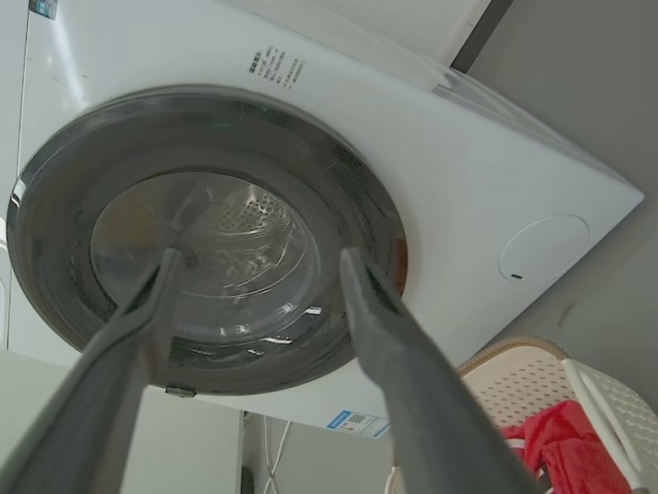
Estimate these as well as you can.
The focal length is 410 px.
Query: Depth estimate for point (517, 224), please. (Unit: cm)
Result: 53.6 centimetres
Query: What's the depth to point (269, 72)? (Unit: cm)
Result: 37.5 centimetres
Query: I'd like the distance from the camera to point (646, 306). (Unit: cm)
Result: 53.5 centimetres
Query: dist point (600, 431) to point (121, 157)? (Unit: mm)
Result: 494 millimetres
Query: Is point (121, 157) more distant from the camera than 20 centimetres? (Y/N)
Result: Y
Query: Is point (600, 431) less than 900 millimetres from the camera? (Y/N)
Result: Y
